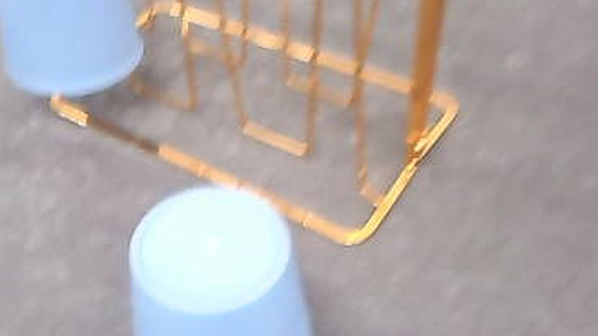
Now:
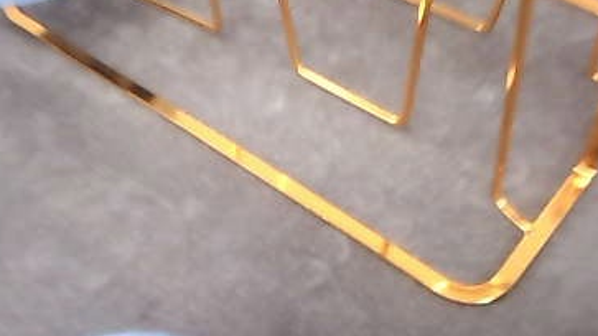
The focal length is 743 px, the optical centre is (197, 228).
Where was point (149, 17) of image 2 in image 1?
[147, 104]
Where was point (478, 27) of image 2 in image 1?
[344, 104]
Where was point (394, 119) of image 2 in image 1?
[302, 150]
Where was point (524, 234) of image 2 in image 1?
[377, 207]
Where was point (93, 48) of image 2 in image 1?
[114, 121]
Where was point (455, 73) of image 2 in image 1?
[334, 129]
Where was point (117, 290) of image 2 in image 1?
hidden
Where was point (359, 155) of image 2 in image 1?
[284, 173]
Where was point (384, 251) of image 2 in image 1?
[302, 219]
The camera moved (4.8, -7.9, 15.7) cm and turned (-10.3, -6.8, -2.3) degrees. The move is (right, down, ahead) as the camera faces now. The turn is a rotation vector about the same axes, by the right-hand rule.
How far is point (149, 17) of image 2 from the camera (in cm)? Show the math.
Same point in image 1: (147, 104)
Lens distortion: small
With the camera's turn undone = (147, 104) rotated by (10.3, 6.8, 2.3) degrees = (243, -39)
Disparity in x = 243 - 149 = 94 px
Pixels from centre = 243 - 197 = 46 px
Depth = (focal length · move right - pixels from centre · move ahead) / disparity = (743 · 4.8 - 46 · 15.7) / 94 = (3566.4 - 722.2) / 94 = 2844.2 / 94 = 30.3 cm
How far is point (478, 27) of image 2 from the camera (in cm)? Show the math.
Same point in image 1: (344, 104)
Lens distortion: small
With the camera's turn undone = (344, 104) rotated by (10.3, 6.8, 2.3) degrees = (456, -37)
Disparity in y = -37 - 27 = -64 px
Pixels from centre = -37 - 228 = -265 px
Depth = (focal length · move down - pixels from centre · move ahead) / disparity = (743 · (-7.9) - (-265) · 15.7) / (-64) = (-5869.7 - (-4160.5)) / (-64) = -1709.2 / (-64) = 26.7 cm
